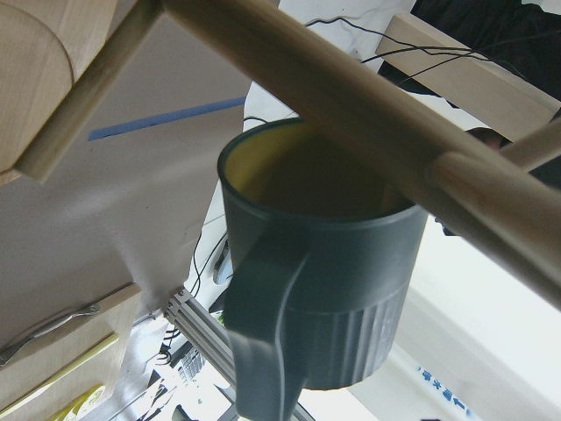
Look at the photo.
Find the cup and give the pixel.

column 324, row 290

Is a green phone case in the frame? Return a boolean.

False

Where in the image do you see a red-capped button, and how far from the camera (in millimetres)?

This image doesn't seem to have a red-capped button in it.

